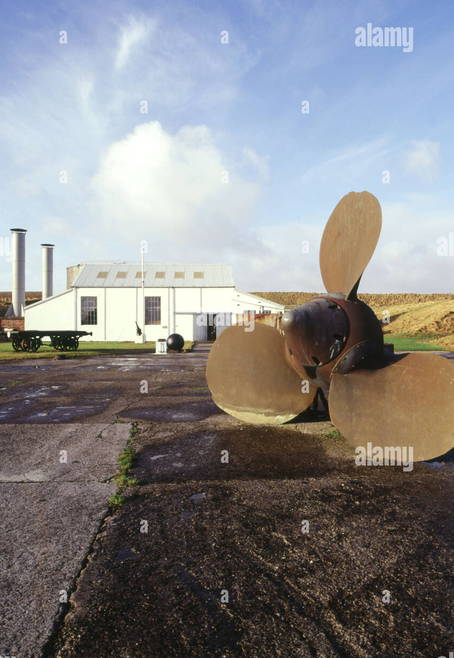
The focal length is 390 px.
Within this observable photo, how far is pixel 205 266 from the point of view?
33357 millimetres

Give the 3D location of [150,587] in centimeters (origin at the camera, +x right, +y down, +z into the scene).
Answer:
(-41, 140, 206)

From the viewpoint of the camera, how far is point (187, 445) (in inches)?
187

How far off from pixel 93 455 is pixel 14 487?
101 cm

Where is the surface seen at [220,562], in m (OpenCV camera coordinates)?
(-0.04, 1.40, 2.29)

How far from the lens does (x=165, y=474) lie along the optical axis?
12.4ft

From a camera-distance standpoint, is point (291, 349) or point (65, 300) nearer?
point (291, 349)

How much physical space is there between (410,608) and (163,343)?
18368mm

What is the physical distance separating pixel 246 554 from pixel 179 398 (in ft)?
18.6

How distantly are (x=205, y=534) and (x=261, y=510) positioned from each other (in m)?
0.56

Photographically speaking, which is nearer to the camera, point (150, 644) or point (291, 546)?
point (150, 644)

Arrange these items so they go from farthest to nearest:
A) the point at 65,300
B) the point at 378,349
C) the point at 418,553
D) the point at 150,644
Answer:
the point at 65,300 > the point at 378,349 > the point at 418,553 > the point at 150,644

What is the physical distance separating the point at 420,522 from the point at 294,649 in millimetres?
1623

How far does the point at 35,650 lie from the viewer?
1635 millimetres

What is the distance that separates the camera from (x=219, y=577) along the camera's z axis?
84.8 inches

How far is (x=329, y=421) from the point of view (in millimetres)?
5982

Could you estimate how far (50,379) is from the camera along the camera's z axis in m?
10.6

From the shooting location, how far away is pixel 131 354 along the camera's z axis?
1918cm

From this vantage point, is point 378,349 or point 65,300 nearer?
point 378,349

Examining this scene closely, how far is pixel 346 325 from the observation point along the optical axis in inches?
169

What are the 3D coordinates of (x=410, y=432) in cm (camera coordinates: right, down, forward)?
(189, 107, 400)

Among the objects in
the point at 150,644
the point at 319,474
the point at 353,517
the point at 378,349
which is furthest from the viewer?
the point at 378,349

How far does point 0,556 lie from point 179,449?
2.40 meters
